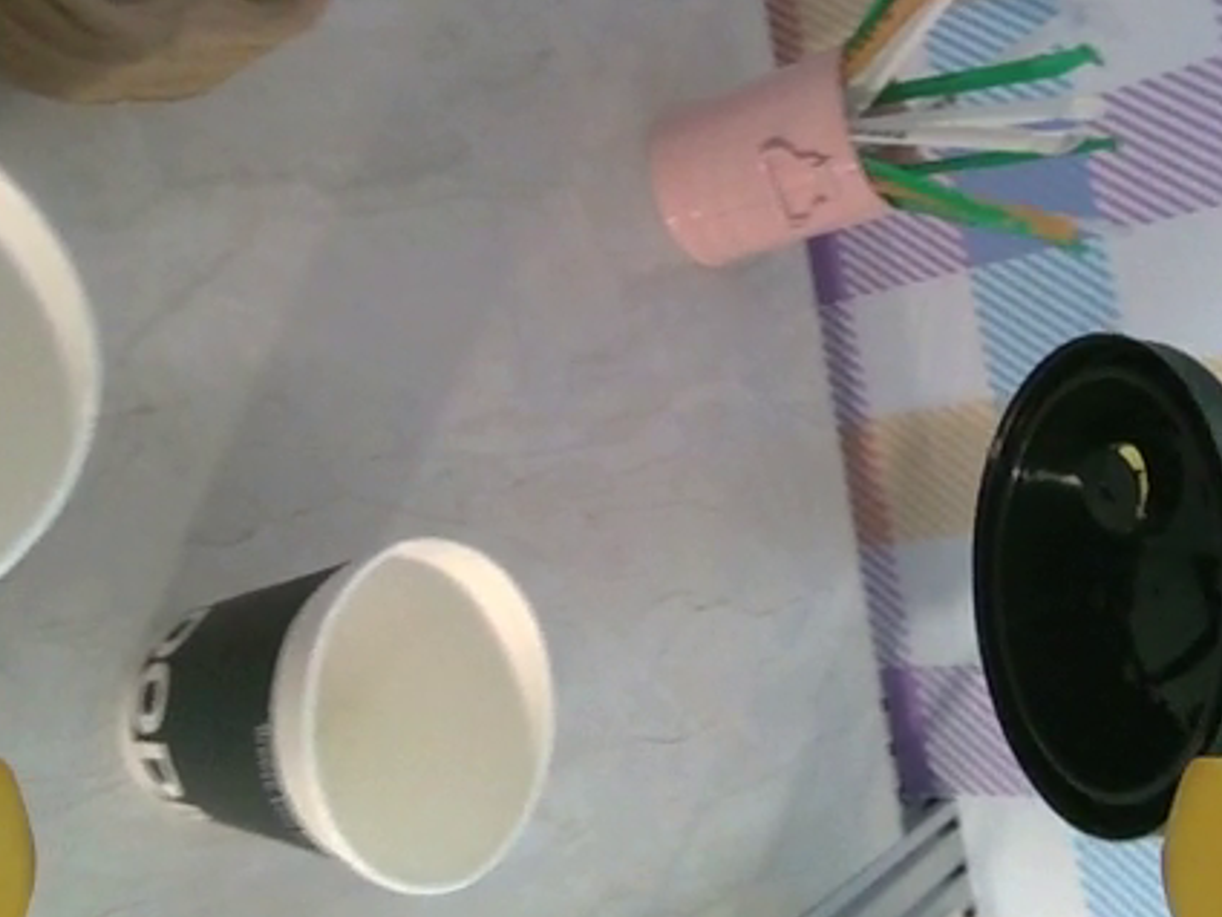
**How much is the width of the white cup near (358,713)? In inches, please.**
~3.2 inches

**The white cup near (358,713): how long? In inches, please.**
~4.5 inches

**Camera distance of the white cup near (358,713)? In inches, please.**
~12.3 inches

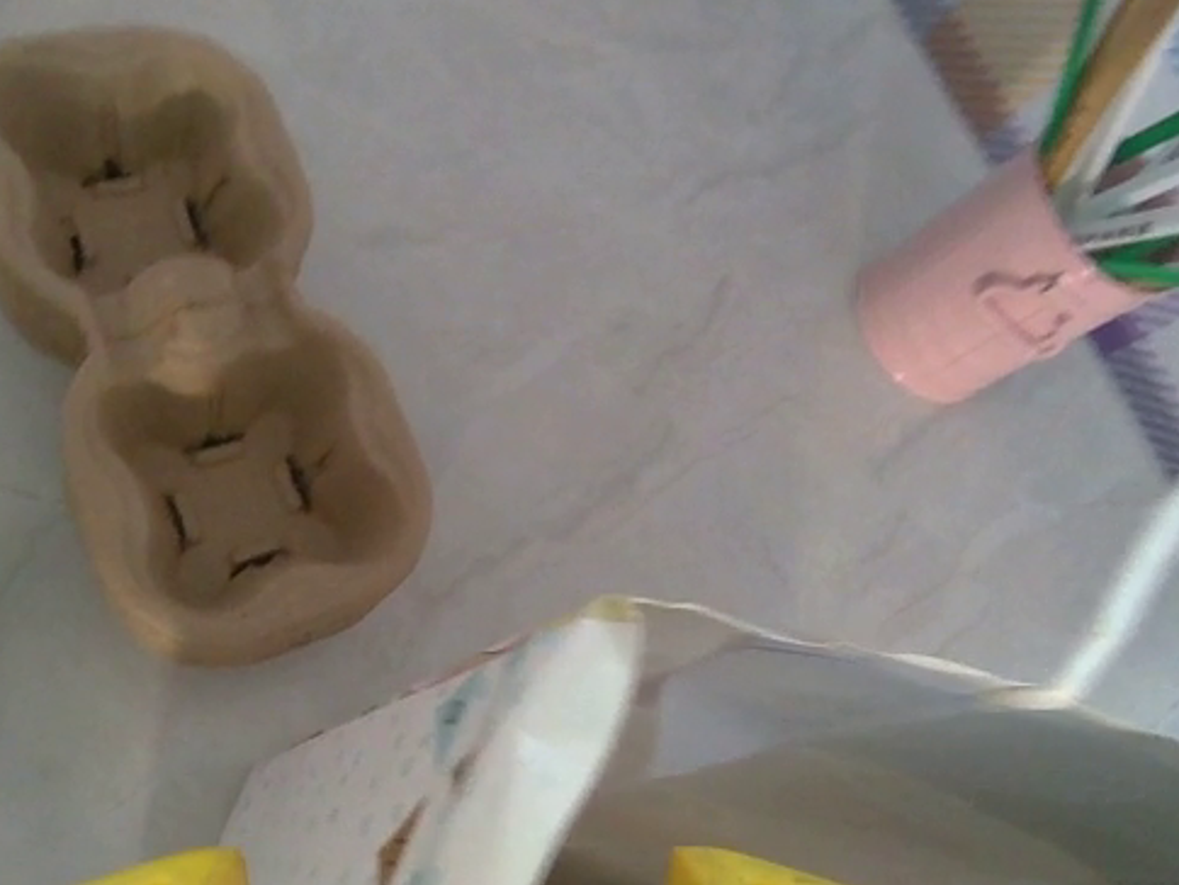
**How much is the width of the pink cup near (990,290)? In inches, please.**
~4.3 inches

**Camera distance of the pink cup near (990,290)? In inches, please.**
~17.4 inches

